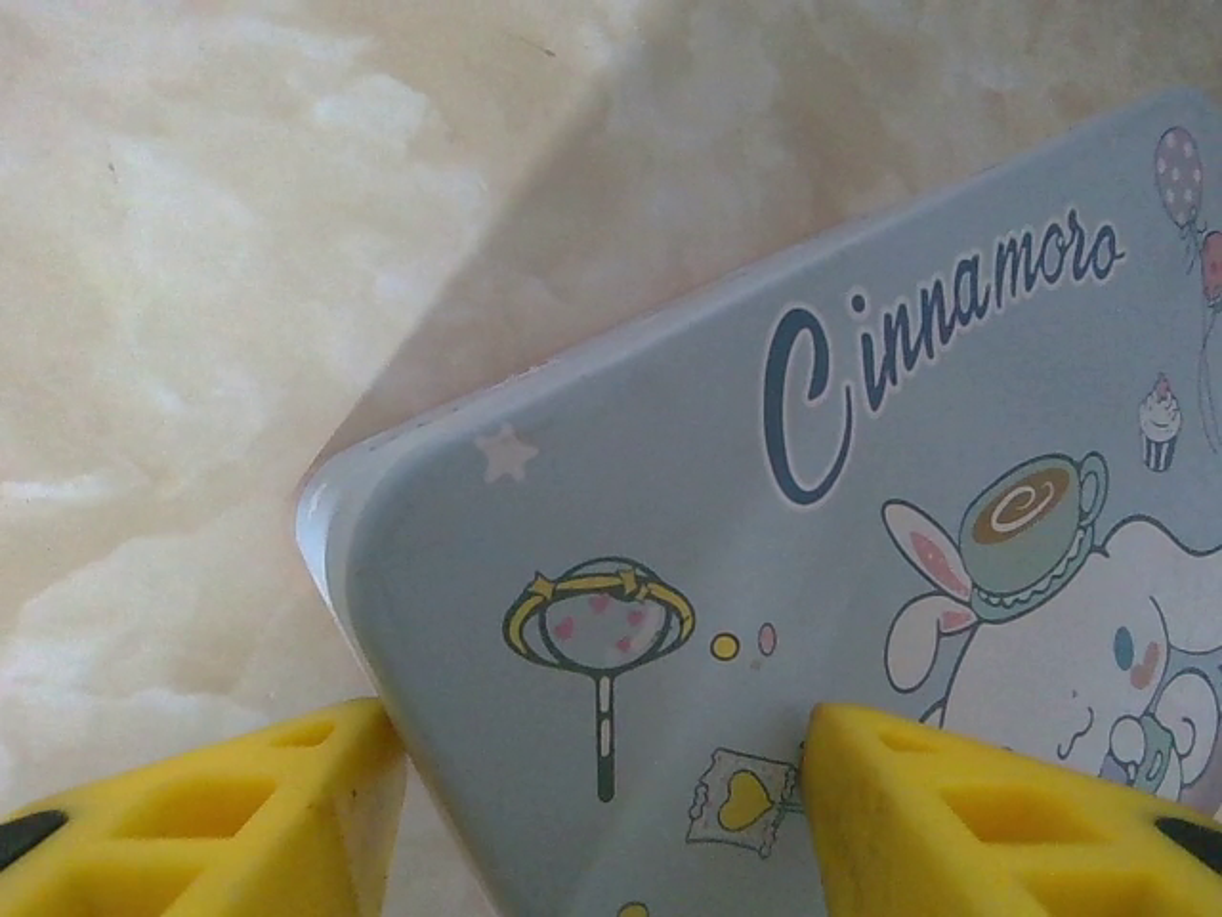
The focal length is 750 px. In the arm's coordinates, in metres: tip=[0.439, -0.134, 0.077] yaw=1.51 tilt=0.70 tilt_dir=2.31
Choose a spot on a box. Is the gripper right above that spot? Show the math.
Box: at (802, 478)
Going straight down, the gripper lands at: (604, 739)
Offset right in the image ≈ 0.020 m
Offset up in the image ≈ 0.032 m
Image right, in the arm's axes = (cos(yaw), sin(yaw)) = (cos(1.51), sin(1.51)) = (0.061, 0.998)
Image up, in the arm's axes = (-sin(yaw), cos(yaw)) = (-0.998, 0.061)
Move = offset right × image right + offset up × image up = 0.020 × (0.061, 0.998) + 0.032 × (-0.998, 0.061) = (-0.031, 0.022) m
Target = tip + move = (0.439, -0.134) + (-0.031, 0.022) = (0.408, -0.112) m
Length of the move = √((-0.031)² + 0.022²) = 0.038 m
Lined up (within 0.02 m)? 0.038 ≥ 0.02, so no
